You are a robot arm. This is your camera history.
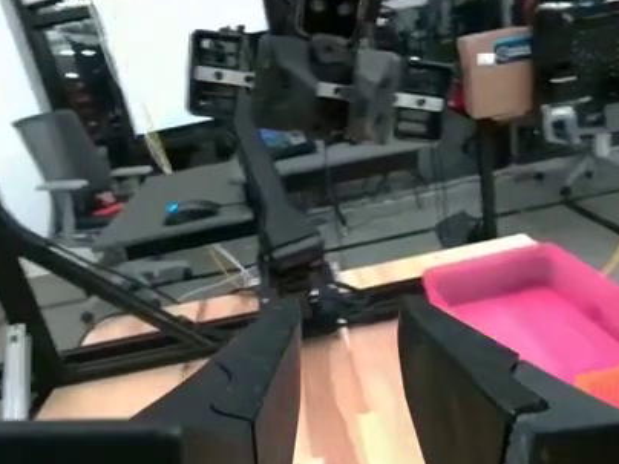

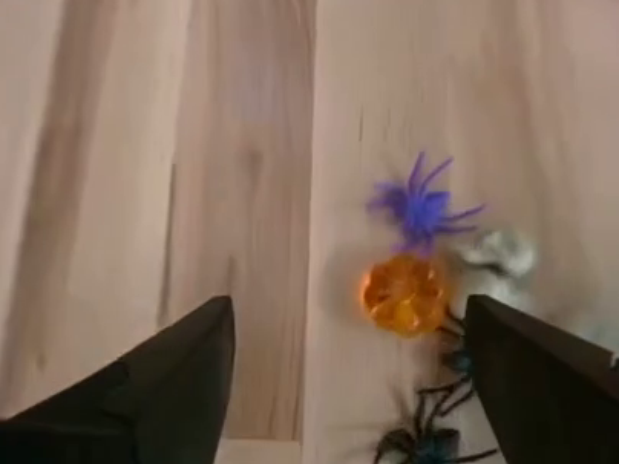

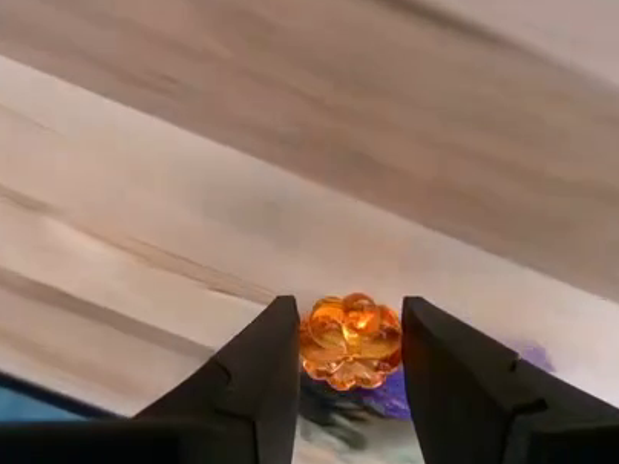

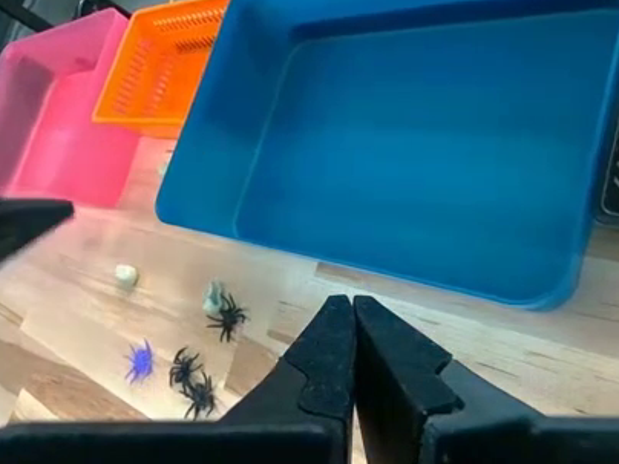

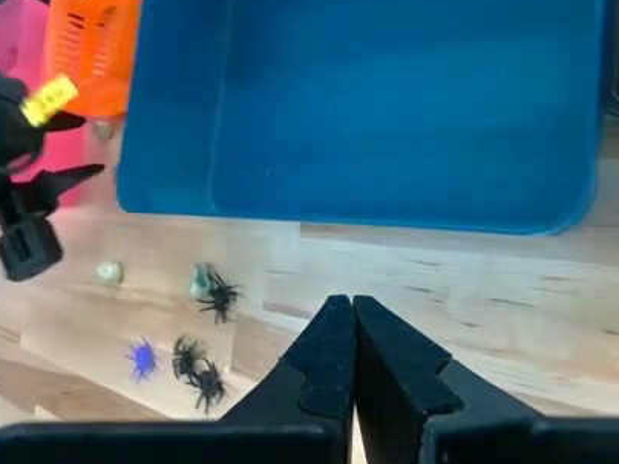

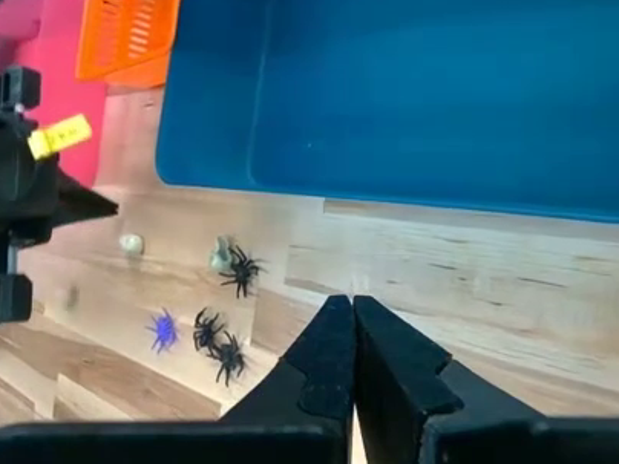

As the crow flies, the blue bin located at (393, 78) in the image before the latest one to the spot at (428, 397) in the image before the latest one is 0.2 metres.
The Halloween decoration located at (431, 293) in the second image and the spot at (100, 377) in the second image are 0.1 metres apart.
